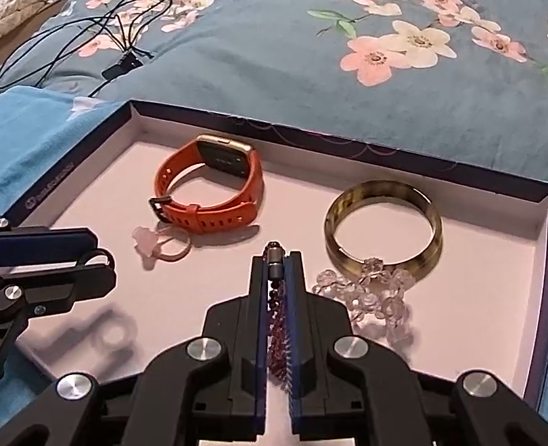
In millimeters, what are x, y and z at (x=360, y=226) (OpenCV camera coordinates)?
(46, 3, 221)

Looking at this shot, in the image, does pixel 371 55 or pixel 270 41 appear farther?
pixel 270 41

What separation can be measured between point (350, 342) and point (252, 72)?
16.91 inches

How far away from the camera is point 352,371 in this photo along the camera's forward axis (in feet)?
0.259

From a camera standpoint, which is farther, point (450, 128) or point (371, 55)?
point (371, 55)

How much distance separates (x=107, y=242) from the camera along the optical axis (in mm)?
245

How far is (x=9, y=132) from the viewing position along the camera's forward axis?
366 mm

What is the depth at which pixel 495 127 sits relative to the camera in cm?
35.1

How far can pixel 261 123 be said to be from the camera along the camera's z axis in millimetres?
250

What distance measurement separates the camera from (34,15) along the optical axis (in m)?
1.760

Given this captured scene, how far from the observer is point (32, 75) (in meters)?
0.712

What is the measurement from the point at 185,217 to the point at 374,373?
0.558 feet

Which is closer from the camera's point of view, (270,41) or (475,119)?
(475,119)

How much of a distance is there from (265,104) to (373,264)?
0.295 metres

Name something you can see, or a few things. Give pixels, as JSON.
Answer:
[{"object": "purple beaded bracelet", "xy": [281, 335]}]

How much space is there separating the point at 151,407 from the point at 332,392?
34 millimetres

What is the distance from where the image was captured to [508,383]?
0.149 m

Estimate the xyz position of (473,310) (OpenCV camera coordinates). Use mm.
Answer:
(93, 43, 177)
